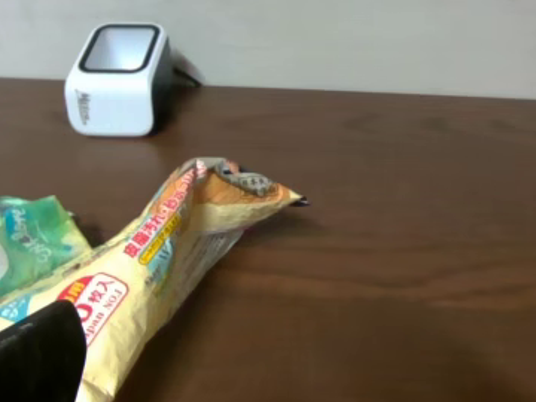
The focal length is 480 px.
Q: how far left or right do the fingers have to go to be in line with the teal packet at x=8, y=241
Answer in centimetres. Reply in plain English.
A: For the fingers to line up with the teal packet at x=8, y=241, the hand should shift 18.9 centimetres left.
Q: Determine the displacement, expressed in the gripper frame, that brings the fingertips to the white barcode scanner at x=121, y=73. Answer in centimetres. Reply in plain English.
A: Measured from the fingertips in the gripper frame, the white barcode scanner at x=121, y=73 lies 20.0 centimetres left, 4.6 centimetres down and 39.8 centimetres forward.
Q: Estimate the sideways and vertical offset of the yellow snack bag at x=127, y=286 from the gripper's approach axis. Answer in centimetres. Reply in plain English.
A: To center the yellow snack bag at x=127, y=286 on the tool axis, the gripper moves 9.4 centimetres left and 8.0 centimetres down.
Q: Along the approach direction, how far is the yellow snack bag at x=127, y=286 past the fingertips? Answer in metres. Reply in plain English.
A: The remaining forward travel before the fingers are even with the yellow snack bag at x=127, y=286 is 0.115 metres.
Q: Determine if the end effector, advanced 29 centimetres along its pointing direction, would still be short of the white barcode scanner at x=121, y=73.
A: Yes.
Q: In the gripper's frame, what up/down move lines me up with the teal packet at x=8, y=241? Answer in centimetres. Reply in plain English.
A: The gripper's vertical error to the teal packet at x=8, y=241, expressed in its own frame, is 9.2 centimetres down.
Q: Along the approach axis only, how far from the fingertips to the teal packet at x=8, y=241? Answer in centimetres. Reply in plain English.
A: To be level with the teal packet at x=8, y=241, the gripper must still advance 17.0 centimetres.
